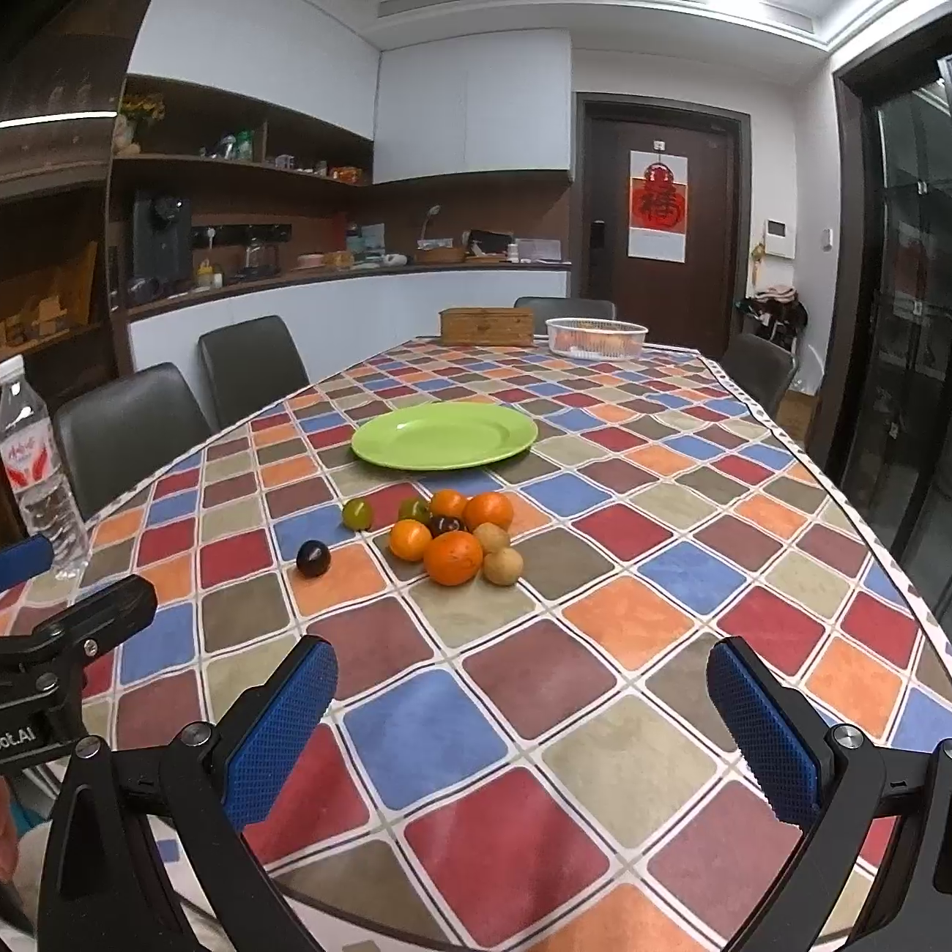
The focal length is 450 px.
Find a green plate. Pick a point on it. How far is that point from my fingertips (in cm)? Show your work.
Where the fingertips would meet: pixel (526, 629), depth: about 12.9 cm
Green plate: pixel (428, 434), depth: about 55.5 cm
Ahead = object depth - fingertip depth = 55.5 - 12.9 = 42.6 cm
Right of the fingertips: about -11.9 cm
Down from the fingertips: about -12.4 cm
Distance = sqrt(ahead^2 + right^2 + down^2) = sqrt(42.6^2 + (-11.9)^2 + (-12.4)^2) = 45.9 cm
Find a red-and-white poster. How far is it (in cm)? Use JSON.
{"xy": [660, 196], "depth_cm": 203.3}
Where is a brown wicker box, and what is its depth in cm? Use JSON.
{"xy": [464, 325], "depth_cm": 114.4}
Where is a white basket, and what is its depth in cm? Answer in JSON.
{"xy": [586, 338], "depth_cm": 100.7}
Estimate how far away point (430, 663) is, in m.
0.248
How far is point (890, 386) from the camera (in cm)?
133.0
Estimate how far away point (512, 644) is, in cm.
26.5
